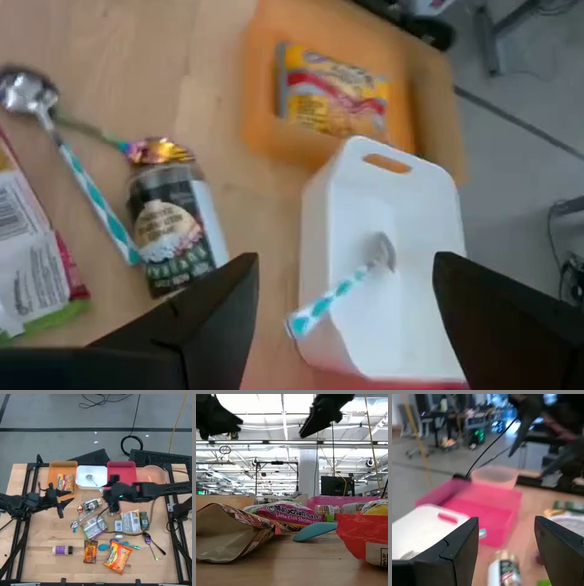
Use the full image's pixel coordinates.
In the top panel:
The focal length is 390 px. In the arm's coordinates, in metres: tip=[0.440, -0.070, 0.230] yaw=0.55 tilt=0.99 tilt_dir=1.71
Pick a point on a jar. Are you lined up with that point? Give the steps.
Jar: at (169, 233)
Going straight down, the gripper lands at: (160, 358)
Offset right in the picture ≈ -0.020 m (as if seen from straight overhead; perspective puts the point's pixel right of the landing spot)
Offset up in the picture ≈ 0.067 m
Picture right, in the arm's axes = (cos(yaw), sin(yaw)) = (cos(0.55), sin(0.55)) = (0.853, 0.523)
Picture up, in the arm's axes = (-sin(yaw), cos(yaw)) = (-0.523, 0.853)
Move = offset right × picture right + offset up × picture up = -0.020 × (0.853, 0.523) + 0.067 × (-0.523, 0.853) = (-0.052, 0.047) m
Goal = tip + move = (0.440, -0.070) + (-0.052, 0.047) = (0.388, -0.023) m
Distance to move = √((-0.052)² + 0.047²) = 0.070 m
Lined up (within 0.02 m)? 0.070 ≥ 0.02, so no
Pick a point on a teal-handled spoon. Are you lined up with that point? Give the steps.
Teal-handled spoon: at (50, 132)
Going straight down, the gripper lands at: (160, 358)
Offset right in the picture ≈ -0.108 m
Offset up in the picture ≈ 0.144 m
Picture right, in the arm's axes = (cos(yaw), sin(yaw)) = (cos(0.55), sin(0.55)) = (0.853, 0.523)
Picture up, in the arm's axes = (-sin(yaw), cos(yaw)) = (-0.523, 0.853)
Move = offset right × picture right + offset up × picture up = -0.108 × (0.853, 0.523) + 0.144 × (-0.523, 0.853) = (-0.167, 0.066) m
Goal = tip + move = (0.440, -0.070) + (-0.167, 0.066) = (0.273, -0.004) m
Distance to move = √((-0.167)² + 0.066²) = 0.180 m
Lined up (within 0.02 m)? 0.180 ≥ 0.02, so no
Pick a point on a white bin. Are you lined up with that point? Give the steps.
White bin: at (385, 265)
Going straight down, the gripper lands at: (160, 358)
Offset right in the picture ≈ 0.204 m
Offset up in the picture ≈ 0.103 m
Picture right, in the arm's axes = (cos(yaw), sin(yaw)) = (cos(0.55), sin(0.55)) = (0.853, 0.523)
Picture up, in the arm's axes = (-sin(yaw), cos(yaw)) = (-0.523, 0.853)
Move = offset right × picture right + offset up × picture up = 0.204 × (0.853, 0.523) + 0.103 × (-0.523, 0.853) = (0.120, 0.195) m
Goal = tip + move = (0.440, -0.070) + (0.120, 0.195) = (0.560, 0.125) m
Distance to move = √(0.120² + 0.195²) = 0.229 m
Lined up (within 0.02 m)? 0.229 ≥ 0.02, so no
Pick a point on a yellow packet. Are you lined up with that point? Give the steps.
Yellow packet: at (327, 82)
Going straight down, the gripper lands at: (160, 358)
Offset right in the picture ≈ 0.101 m
Offset up in the picture ≈ 0.259 m
Picture right, in the arm's axes = (cos(yaw), sin(yaw)) = (cos(0.55), sin(0.55)) = (0.853, 0.523)
Picture up, in the arm's axes = (-sin(yaw), cos(yaw)) = (-0.523, 0.853)
Move = offset right × picture right + offset up × picture up = 0.101 × (0.853, 0.523) + 0.259 × (-0.523, 0.853) = (-0.049, 0.274) m
Goal = tip + move = (0.440, -0.070) + (-0.049, 0.274) = (0.391, 0.204) m
Distance to move = √((-0.049)² + 0.274²) = 0.278 m
Lined up (within 0.02 m)? 0.278 ≥ 0.02, so no
